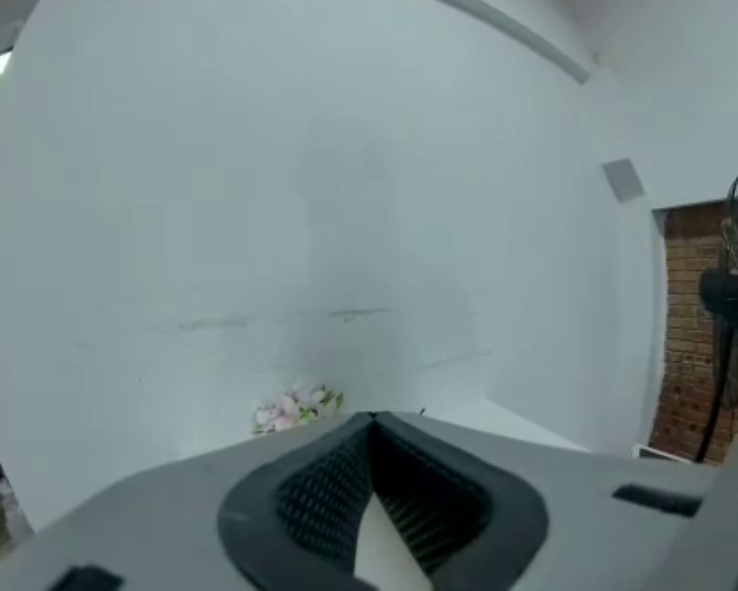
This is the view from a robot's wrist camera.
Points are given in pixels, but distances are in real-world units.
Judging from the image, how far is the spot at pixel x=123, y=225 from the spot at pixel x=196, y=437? 0.468m
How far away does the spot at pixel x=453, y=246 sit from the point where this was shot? 0.691m
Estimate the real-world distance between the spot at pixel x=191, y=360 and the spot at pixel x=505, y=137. 1.081m
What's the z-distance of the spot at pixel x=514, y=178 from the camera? 0.774m
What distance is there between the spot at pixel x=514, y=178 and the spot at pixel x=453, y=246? 0.362m
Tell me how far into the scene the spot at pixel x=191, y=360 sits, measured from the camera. 0.486m
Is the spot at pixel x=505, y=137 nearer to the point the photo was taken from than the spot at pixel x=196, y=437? nope
